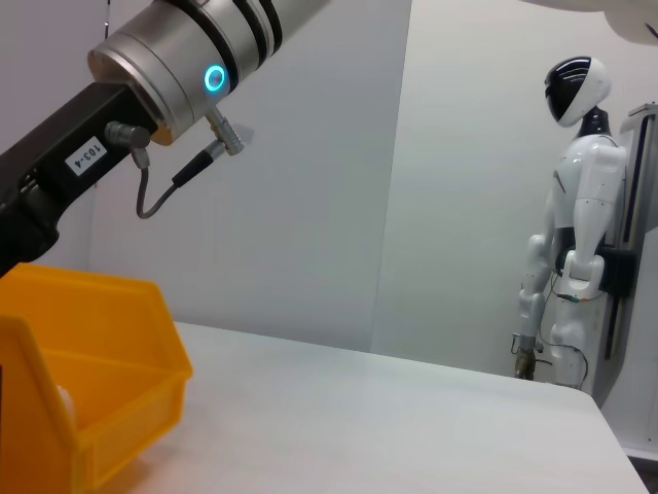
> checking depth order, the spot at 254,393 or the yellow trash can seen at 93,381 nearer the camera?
the yellow trash can seen at 93,381
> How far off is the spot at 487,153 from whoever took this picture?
~2.52 meters
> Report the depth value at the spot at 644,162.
~1.85 meters
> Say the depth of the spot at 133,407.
~0.37 meters
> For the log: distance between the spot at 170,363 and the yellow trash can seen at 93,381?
~0.06 meters
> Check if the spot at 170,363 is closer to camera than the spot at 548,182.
yes
